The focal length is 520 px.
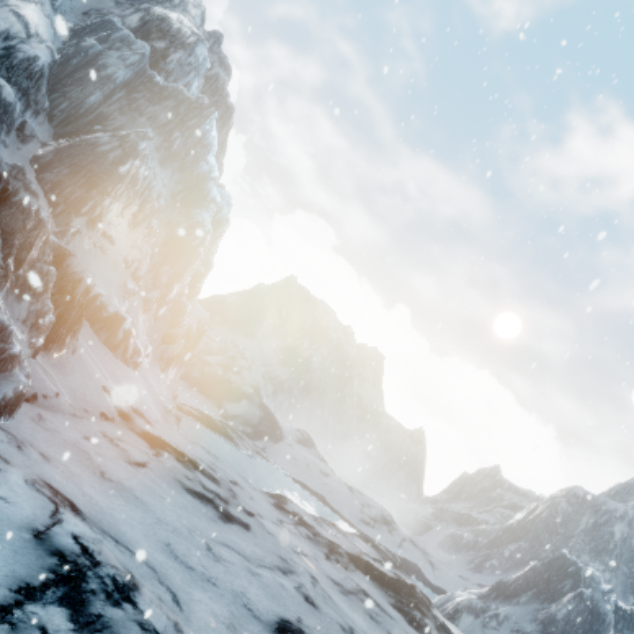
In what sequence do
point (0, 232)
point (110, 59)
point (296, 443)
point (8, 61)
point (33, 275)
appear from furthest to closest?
point (296, 443) > point (110, 59) > point (8, 61) > point (33, 275) > point (0, 232)

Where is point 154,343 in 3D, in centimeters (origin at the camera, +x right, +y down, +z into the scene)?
(-852, 150, 2848)

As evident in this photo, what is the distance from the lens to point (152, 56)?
29964mm

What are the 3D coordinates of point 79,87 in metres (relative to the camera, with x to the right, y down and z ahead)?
(-10.85, -10.54, 25.25)

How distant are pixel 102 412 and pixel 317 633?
924 cm

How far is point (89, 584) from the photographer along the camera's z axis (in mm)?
7078

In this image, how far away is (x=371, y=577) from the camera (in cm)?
2066

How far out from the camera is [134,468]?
14.0 meters

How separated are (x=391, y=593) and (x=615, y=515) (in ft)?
221

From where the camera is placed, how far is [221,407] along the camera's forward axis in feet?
184

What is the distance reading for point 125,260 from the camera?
25390mm

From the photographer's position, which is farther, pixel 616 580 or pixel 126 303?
pixel 616 580

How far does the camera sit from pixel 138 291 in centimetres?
2636

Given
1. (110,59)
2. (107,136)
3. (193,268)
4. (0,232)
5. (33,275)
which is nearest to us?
(0,232)

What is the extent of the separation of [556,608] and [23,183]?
105 feet

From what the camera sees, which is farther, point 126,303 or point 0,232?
point 126,303

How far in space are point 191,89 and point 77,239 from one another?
13410 millimetres

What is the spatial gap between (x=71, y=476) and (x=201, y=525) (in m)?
4.13

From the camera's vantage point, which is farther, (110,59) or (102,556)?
(110,59)

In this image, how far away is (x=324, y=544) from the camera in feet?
69.3

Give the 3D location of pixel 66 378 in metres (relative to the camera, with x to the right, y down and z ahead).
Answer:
(-7.50, 1.89, 16.35)

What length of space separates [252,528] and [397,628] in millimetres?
6177

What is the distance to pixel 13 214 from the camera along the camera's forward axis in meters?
13.1
